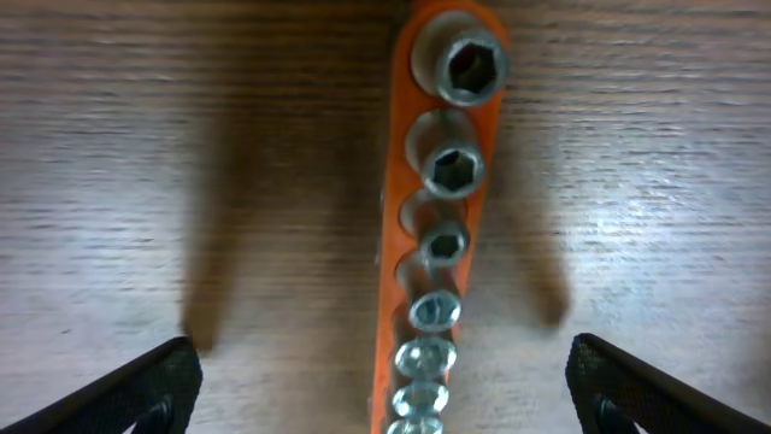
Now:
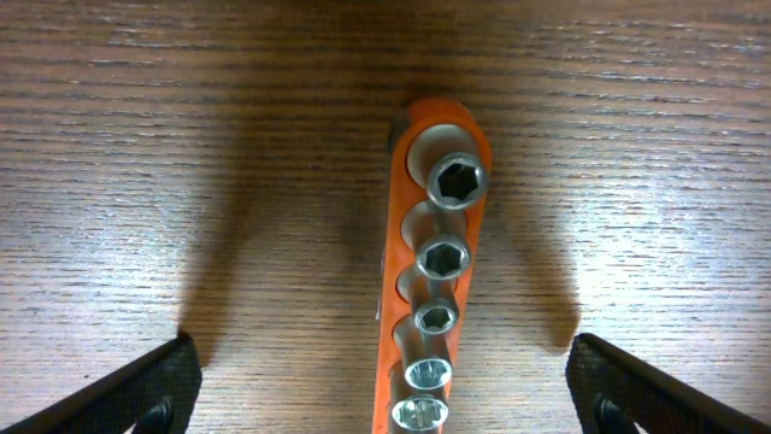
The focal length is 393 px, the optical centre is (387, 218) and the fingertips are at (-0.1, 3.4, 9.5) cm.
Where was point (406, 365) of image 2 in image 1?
[411, 304]
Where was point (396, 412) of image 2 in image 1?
[400, 359]
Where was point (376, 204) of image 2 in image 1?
[375, 125]
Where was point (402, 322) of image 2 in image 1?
[406, 259]
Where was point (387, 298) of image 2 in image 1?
[388, 235]
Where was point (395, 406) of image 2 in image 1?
[399, 352]
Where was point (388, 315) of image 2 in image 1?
[389, 254]
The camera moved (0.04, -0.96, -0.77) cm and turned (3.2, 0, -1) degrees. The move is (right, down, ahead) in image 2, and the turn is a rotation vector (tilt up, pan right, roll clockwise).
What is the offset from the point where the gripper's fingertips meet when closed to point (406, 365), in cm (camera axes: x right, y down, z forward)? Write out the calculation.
Same point in image 1: (411, 304)
Lens distortion: small
Without the rotation = (411, 304) rotated by (-3.2, 0, 1) degrees = (410, 328)
Parallax in y = 328 − 365 = -37 px
Pixels from centre = 328 − 218 = 110 px
Depth = (focal length × move down − pixels from centre × move ahead) ÷ parallax = (393 × (-0.96) − 110 × (-0.77)) ÷ (-37) = (-377.28 − (-84.7)) ÷ (-37) = -292.58 ÷ (-37) = 7.9 cm
Right of the camera = (x − centre x) × depth ÷ focal length = (406 − 387) × 7.9 ÷ 393 = 0.4 cm
Down from the camera = (y − centre y) × depth ÷ focal length = (365 − 218) × 7.9 ÷ 393 = 3.0 cm
From the fingertips = (right, down, depth) − fingertips = (0.4, 3.0, 7.9) − (-0.1, 3.4, 9.5) = (0.5, -0.4, -1.6) cm
Is that point where the fingertips would close? maybe
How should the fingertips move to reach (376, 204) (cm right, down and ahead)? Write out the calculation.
Same point in image 1: (375, 125)
Lens distortion: small
Without the rotation = (375, 125) rotated by (-3.2, 0, 1) degrees = (377, 148)
Parallax in y = 148 − 204 = -56 px
Pixels from centre = 148 − 218 = -70 px
Depth = (focal length × move down − pixels from centre × move ahead) ÷ parallax = (393 × (-0.96) − (-70) × (-0.77)) ÷ (-56) = (-377.28 − 53.9) ÷ (-56) = -431.18 ÷ (-56) = 7.7 cm
Right of the camera = (x − centre x) × depth ÷ focal length = (376 − 387) × 7.7 ÷ 393 = -0.2 cm
Down from the camera = (y − centre y) × depth ÷ focal length = (204 − 218) × 7.7 ÷ 393 = -0.3 cm
From the fingertips = (right, down, depth) − fingertips = (-0.2, -0.3, 7.7) − (-0.1, 3.4, 9.5) = (-0.1, -3.7, -1.8) cm
Is that point where the fingertips would close? no
